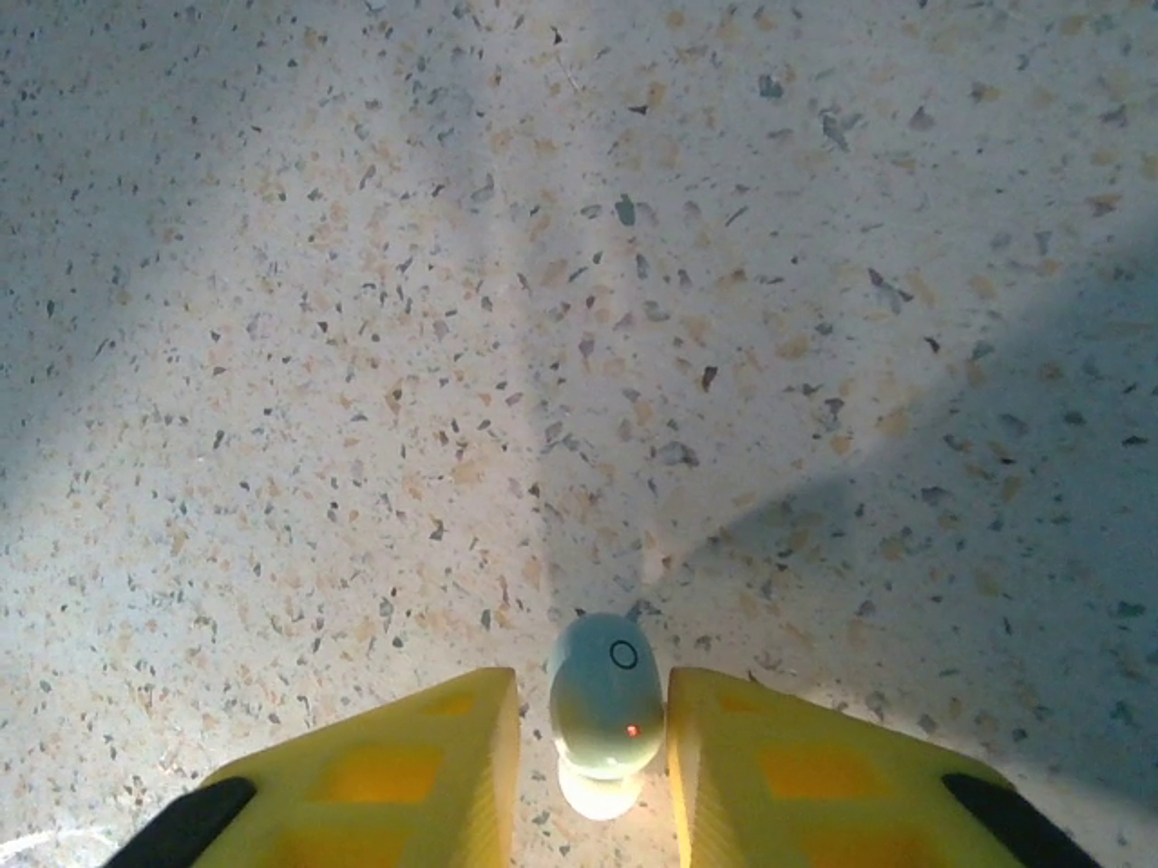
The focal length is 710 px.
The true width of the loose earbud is 1.4 centimeters.
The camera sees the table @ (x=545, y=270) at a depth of 11.5 centimeters.
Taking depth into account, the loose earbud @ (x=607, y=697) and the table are 6.6 centimeters apart.
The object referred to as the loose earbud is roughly 2.9 centimeters long.
